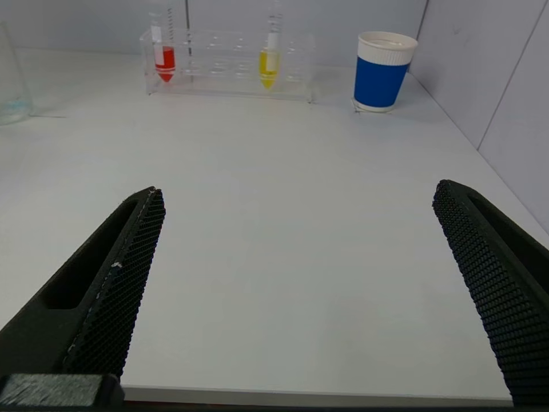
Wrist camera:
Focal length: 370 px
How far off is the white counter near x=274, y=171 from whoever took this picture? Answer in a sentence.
The distance between the lens and the white counter near x=274, y=171 is 15.3 inches.
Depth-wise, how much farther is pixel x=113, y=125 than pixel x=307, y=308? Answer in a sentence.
Relative to pixel x=307, y=308, pixel x=113, y=125 is further back by 7.5 inches.
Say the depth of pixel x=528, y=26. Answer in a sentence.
The distance between the lens and pixel x=528, y=26 is 14.9 inches.
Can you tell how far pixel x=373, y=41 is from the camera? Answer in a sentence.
Along the camera's viewing axis, pixel x=373, y=41 is 20.2 inches out.
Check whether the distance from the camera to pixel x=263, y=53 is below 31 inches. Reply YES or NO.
YES
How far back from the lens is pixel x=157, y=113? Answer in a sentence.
Looking through the camera, pixel x=157, y=113 is about 19.0 inches away.
